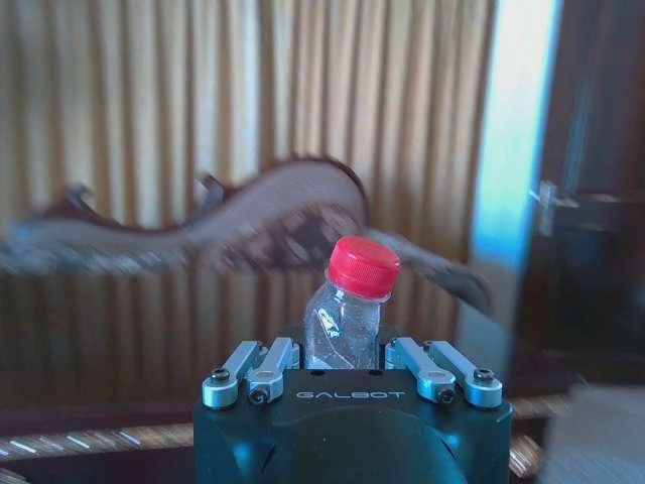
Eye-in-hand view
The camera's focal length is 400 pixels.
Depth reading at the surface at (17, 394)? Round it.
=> Approximately 0.4 m
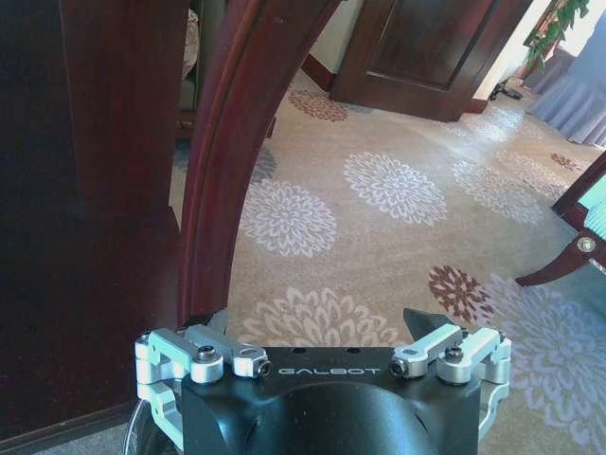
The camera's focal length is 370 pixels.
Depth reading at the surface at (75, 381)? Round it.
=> Approximately 0.6 m
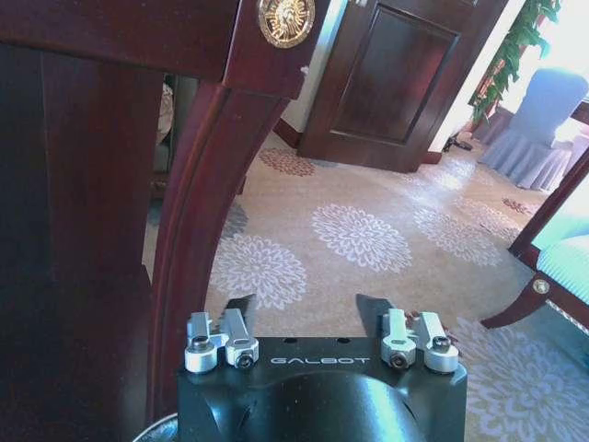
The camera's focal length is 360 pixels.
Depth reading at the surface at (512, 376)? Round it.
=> Approximately 1.1 m
